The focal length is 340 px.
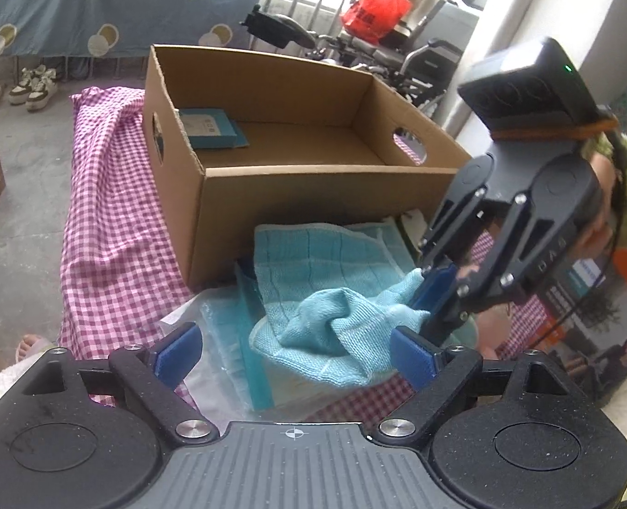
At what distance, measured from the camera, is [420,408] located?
68 mm

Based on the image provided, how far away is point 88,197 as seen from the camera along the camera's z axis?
263 mm

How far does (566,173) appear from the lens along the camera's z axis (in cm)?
13.7

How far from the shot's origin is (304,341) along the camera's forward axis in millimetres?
182

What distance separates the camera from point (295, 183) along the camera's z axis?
0.238m

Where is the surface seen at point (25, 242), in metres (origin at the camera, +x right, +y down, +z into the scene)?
(-0.771, -0.029, 0.687)

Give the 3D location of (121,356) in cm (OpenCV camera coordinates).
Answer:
(-5.6, 3.0, 8.6)

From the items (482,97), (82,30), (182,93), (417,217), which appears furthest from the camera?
(82,30)

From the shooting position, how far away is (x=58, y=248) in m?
0.726

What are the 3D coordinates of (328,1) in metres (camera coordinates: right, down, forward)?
(0.101, -1.420, 1.557)

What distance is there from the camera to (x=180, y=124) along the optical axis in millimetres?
226

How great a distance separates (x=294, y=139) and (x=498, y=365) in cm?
46.2

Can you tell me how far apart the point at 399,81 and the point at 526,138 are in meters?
1.240

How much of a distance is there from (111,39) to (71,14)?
26.0 centimetres

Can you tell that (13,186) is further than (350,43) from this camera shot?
No

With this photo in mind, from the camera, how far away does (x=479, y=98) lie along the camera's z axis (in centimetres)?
18.0

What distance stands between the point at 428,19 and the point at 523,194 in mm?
1860

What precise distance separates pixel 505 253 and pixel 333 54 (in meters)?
1.656

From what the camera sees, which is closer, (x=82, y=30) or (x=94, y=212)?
(x=94, y=212)

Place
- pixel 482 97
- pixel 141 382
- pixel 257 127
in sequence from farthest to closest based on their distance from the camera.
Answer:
1. pixel 257 127
2. pixel 482 97
3. pixel 141 382

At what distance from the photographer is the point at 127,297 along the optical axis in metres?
0.243

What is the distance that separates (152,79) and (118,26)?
56.44 inches

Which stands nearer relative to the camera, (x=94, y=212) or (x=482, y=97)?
(x=482, y=97)
